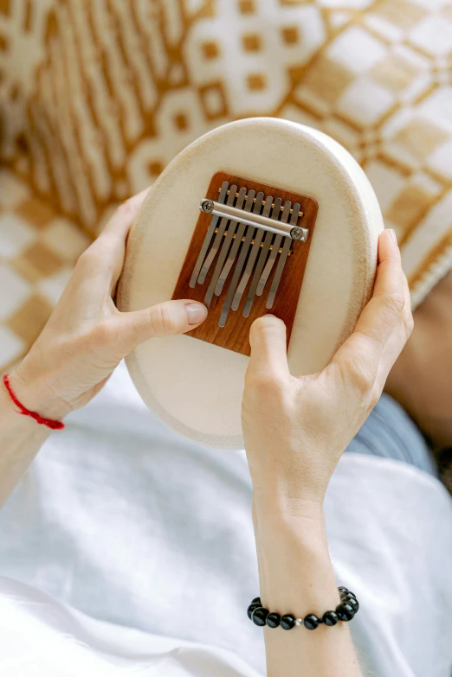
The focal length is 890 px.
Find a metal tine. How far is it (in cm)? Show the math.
Location: (237, 266)
Endpoints: (222, 325), (255, 192)
Size in pixels = √((255 - 222)² + (325 - 192)²) = 137 px
Actual size ≈ 8.6 cm
Depth = focal length · actual size / size in pixels = 890 · 8.6 / 137 = 55.9 cm
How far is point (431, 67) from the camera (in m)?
0.737
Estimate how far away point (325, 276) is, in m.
0.556
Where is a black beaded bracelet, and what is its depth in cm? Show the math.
Location: (310, 619)
Endpoints: (250, 619), (358, 608)
Size in pixels = √((358 - 250)² + (619 - 608)²) = 109 px
Actual size ≈ 5.9 cm
Depth = focal length · actual size / size in pixels = 890 · 5.9 / 109 = 48.2 cm
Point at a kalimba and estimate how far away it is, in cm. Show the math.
Location: (248, 263)
Endpoints: (167, 424), (315, 130)
Size in pixels = √((315 - 167)² + (424 - 130)²) = 329 px
Actual size ≈ 20.7 cm
Depth = focal length · actual size / size in pixels = 890 · 20.7 / 329 = 56.0 cm
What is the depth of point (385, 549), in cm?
64.3
